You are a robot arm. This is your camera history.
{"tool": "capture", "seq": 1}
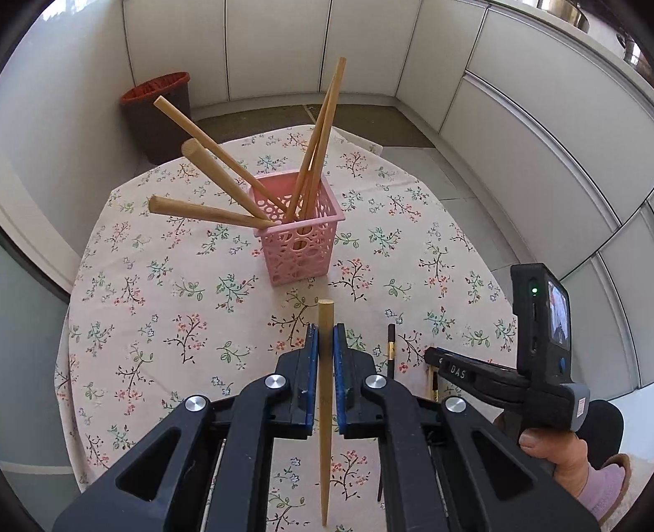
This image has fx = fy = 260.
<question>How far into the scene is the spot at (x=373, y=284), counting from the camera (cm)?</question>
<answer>The depth is 30.0 centimetres.</answer>
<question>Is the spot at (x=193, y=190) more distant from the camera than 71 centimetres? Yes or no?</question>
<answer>No.</answer>
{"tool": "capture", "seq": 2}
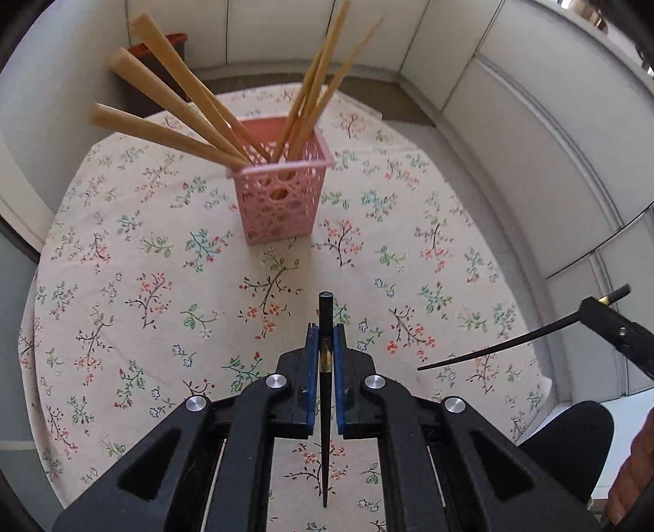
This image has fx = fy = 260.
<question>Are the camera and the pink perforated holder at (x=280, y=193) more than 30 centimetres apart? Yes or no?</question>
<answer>No.</answer>
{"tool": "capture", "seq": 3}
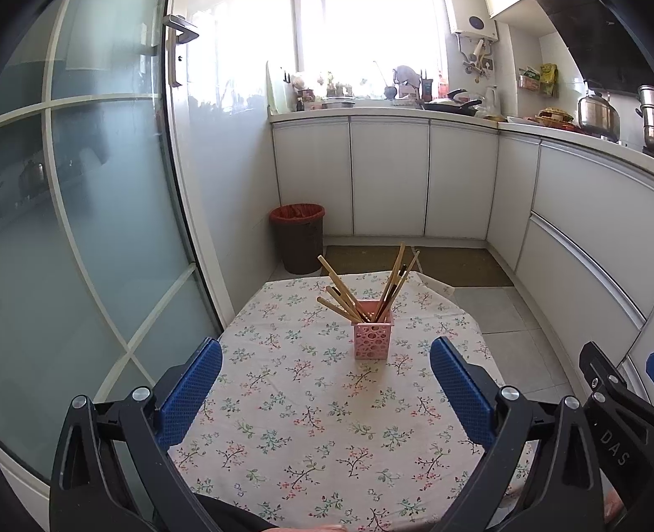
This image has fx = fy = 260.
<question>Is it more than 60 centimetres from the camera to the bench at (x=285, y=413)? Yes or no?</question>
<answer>No.</answer>
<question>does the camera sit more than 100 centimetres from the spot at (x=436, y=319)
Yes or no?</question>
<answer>No.</answer>
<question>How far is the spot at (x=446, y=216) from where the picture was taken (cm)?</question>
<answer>129.6 centimetres or so.</answer>
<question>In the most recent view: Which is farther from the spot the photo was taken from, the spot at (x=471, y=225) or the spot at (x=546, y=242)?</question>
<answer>The spot at (x=471, y=225), it's more distant.</answer>
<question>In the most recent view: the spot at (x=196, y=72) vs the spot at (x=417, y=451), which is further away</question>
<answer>That's the spot at (x=196, y=72).</answer>
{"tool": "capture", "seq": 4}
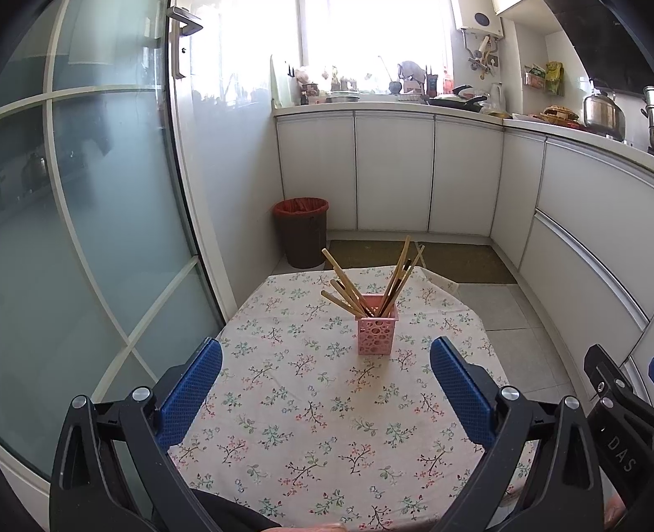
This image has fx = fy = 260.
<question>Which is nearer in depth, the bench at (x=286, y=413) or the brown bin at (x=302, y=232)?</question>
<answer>The bench, by the look of it.</answer>
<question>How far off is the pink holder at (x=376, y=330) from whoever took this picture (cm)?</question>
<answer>It's about 45.7 centimetres away.</answer>
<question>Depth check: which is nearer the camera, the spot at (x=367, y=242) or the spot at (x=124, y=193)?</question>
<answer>Going with the spot at (x=124, y=193).</answer>
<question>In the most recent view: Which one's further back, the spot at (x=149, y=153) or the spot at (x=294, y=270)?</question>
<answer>I'd go with the spot at (x=294, y=270).</answer>
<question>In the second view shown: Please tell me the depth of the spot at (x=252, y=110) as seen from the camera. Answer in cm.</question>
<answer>It's 32.6 centimetres away.</answer>
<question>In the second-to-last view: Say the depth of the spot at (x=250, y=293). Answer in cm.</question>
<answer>Approximately 105.2 centimetres.</answer>
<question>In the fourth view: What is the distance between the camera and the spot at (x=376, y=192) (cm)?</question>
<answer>The spot at (x=376, y=192) sits about 128.8 centimetres away.</answer>
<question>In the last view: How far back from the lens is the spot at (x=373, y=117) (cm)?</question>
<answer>Around 108.2 centimetres.</answer>
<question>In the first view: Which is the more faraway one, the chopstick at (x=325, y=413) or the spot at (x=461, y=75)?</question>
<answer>The spot at (x=461, y=75) is further.</answer>
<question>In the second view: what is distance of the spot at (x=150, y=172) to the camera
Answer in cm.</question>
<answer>25.9 centimetres, roughly.</answer>
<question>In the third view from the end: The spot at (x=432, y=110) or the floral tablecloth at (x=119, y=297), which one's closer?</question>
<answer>the floral tablecloth at (x=119, y=297)</answer>
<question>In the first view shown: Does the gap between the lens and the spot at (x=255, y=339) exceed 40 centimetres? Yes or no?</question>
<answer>No.</answer>
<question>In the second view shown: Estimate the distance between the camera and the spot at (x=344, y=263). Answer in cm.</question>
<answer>It's about 25.6 centimetres away.</answer>
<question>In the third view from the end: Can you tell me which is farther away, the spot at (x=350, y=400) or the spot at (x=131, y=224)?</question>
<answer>the spot at (x=131, y=224)</answer>
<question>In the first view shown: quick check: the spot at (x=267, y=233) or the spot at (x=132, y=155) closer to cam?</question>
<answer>The spot at (x=267, y=233) is nearer the lens.</answer>
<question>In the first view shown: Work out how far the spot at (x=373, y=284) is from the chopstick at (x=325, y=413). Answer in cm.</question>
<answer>They're about 19.9 centimetres apart.</answer>
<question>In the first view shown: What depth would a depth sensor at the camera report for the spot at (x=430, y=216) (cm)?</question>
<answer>37.2 centimetres, roughly.</answer>
